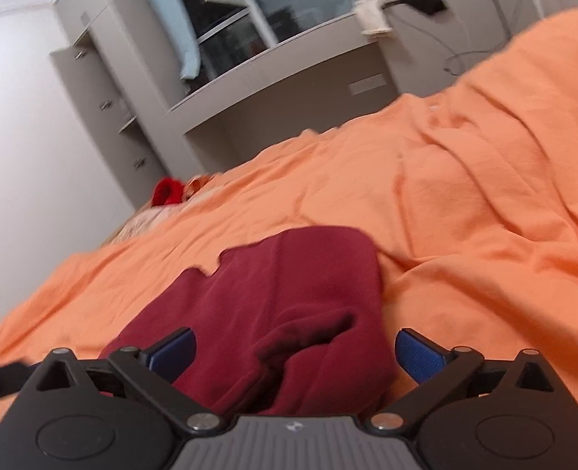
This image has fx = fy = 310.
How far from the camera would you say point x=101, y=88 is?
195 cm
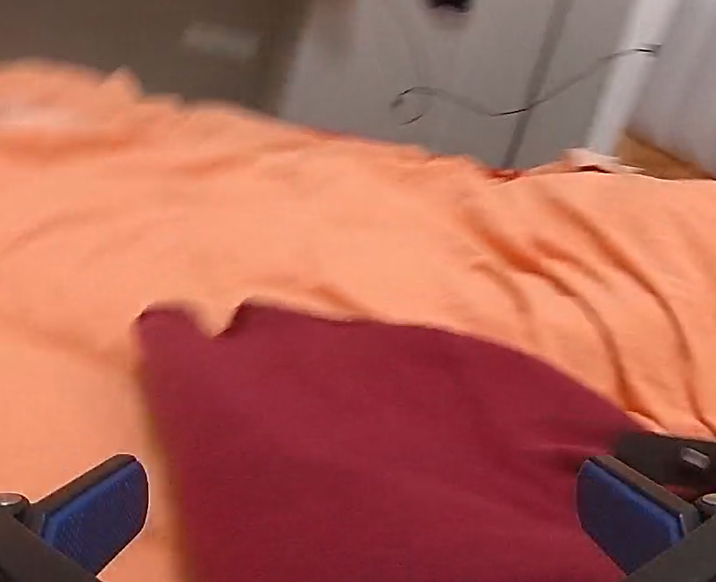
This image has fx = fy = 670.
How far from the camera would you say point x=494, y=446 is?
31 cm
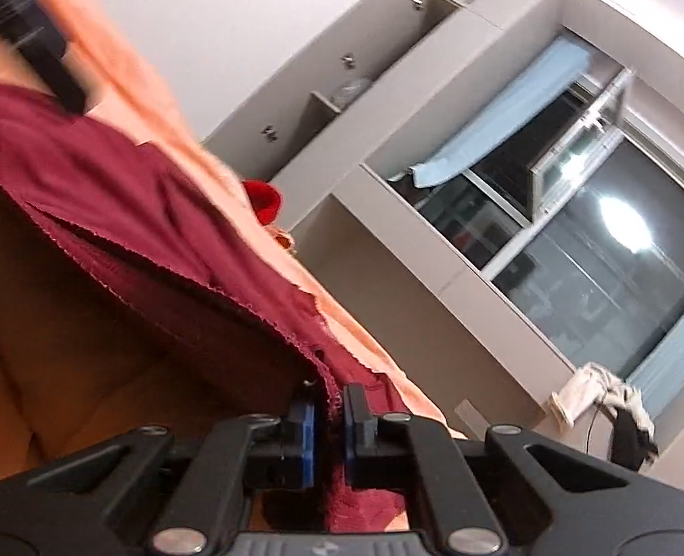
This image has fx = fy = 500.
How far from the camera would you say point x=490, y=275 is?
262 cm
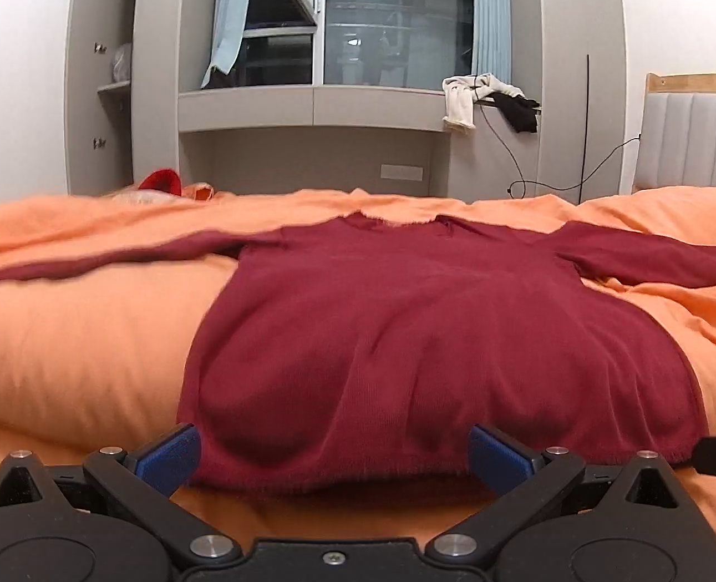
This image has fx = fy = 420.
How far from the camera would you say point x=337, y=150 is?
237 cm
